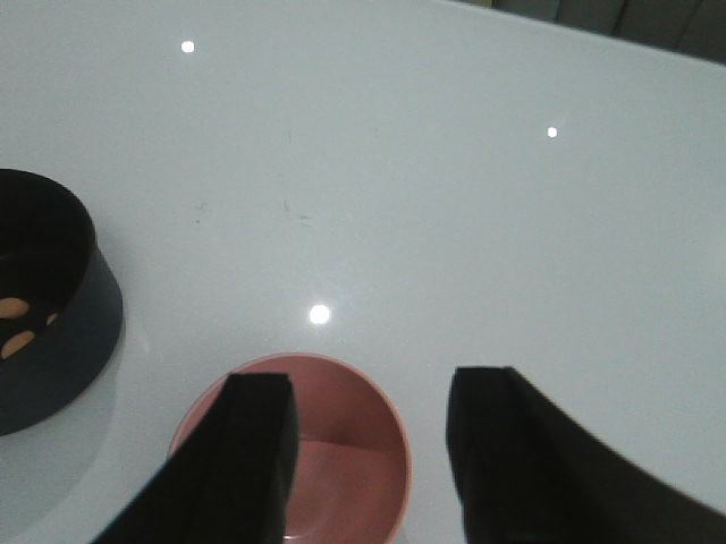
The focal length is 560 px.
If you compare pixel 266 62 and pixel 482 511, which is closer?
pixel 482 511

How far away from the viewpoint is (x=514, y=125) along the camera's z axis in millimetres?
586

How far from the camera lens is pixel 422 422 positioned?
391 mm

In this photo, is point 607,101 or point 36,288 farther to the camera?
point 607,101

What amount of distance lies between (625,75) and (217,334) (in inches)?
21.12

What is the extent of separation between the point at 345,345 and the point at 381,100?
299mm

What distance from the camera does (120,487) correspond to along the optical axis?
35.9 cm

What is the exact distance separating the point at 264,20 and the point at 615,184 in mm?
443

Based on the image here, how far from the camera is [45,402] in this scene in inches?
14.51

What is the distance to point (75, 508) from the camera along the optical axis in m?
0.351

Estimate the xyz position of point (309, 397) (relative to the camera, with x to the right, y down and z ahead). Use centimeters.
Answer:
(-3.2, 9.0, 36.3)

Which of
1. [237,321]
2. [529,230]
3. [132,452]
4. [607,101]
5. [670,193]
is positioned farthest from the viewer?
[607,101]

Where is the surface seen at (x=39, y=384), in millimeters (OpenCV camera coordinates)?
(-200, 79, 352)

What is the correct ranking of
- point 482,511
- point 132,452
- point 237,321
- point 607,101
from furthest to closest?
point 607,101
point 237,321
point 132,452
point 482,511

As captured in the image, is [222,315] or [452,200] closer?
[222,315]

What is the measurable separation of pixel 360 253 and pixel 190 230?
0.488 feet

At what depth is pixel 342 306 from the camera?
1.461 feet

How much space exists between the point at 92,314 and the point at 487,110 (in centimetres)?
43.4

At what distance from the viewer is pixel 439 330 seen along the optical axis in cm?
43.6

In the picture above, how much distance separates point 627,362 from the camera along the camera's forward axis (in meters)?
0.428

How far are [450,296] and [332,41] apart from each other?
37.0 centimetres

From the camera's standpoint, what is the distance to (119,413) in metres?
0.388

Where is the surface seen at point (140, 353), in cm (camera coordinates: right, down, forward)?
(-16.1, 6.9, 41.4)
